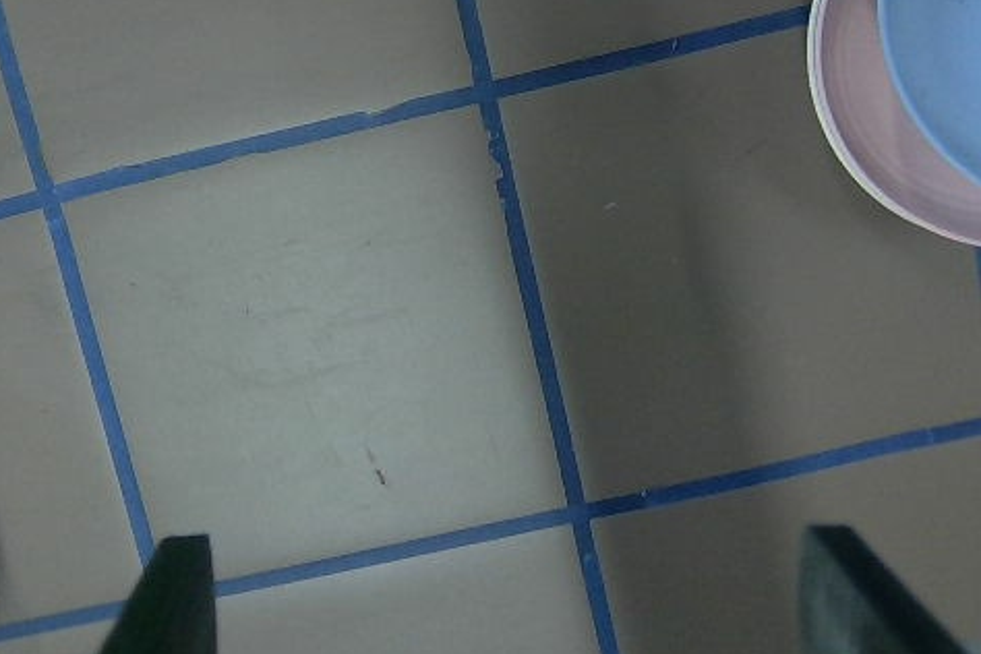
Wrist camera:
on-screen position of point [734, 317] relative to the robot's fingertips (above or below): above
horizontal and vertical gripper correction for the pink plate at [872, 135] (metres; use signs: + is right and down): (0.214, -0.056)
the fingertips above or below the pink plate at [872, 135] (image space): below
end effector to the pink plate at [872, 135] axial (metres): 0.343
